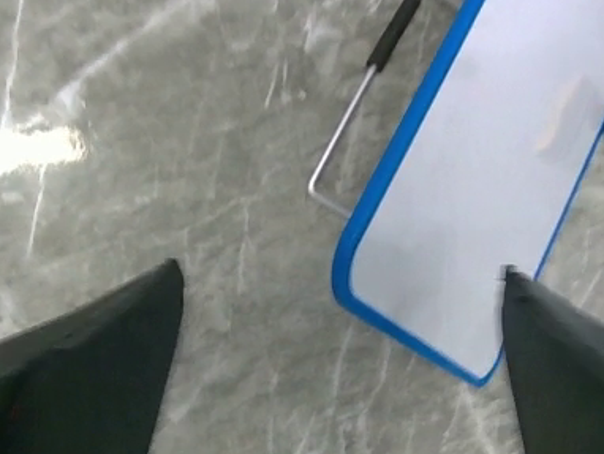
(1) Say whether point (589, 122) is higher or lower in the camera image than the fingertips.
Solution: Higher
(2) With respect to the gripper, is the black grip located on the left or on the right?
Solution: Right
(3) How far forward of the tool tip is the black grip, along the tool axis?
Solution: 0.244 meters
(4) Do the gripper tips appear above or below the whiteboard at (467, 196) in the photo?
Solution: Below
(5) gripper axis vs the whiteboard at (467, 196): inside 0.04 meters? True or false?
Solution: False
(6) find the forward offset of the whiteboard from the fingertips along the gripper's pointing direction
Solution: 0.087 meters
